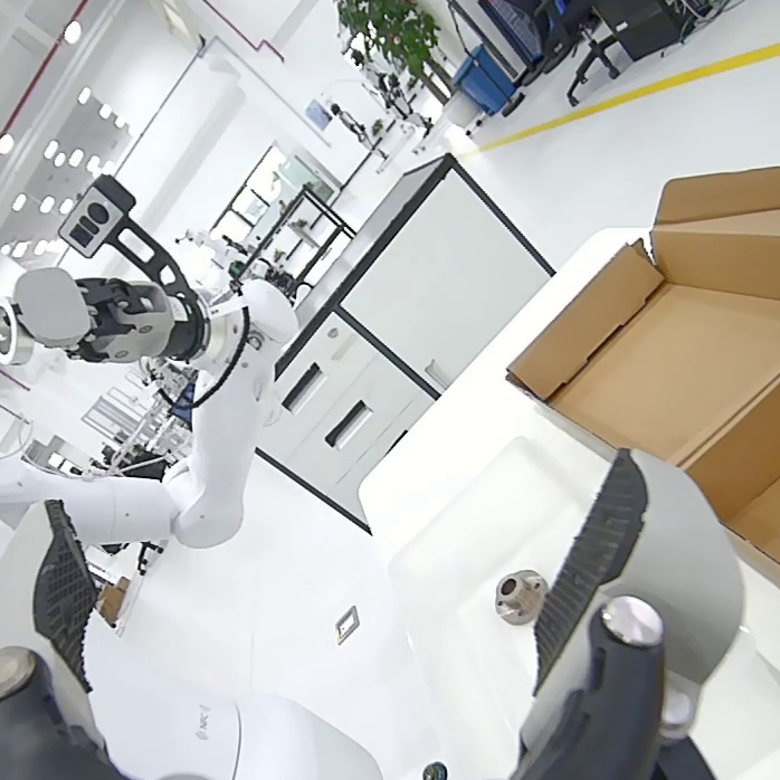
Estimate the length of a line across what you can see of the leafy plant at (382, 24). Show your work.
Actual size ≈ 75.2 cm
Edge pixels: (336, 9), (437, 43)
Size in pixels = √((437 - 336)² + (43 - 9)²) = 107 px
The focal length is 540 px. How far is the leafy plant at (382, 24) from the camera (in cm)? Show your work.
Depth = focal length · actual size / size in pixels = 540 · 75.2 / 107 = 379.5 cm
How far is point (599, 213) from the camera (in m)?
2.417
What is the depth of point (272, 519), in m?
3.529
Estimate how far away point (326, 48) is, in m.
5.072
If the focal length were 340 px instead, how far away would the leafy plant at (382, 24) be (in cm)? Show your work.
Depth = focal length · actual size / size in pixels = 340 · 75.2 / 107 = 239.0 cm
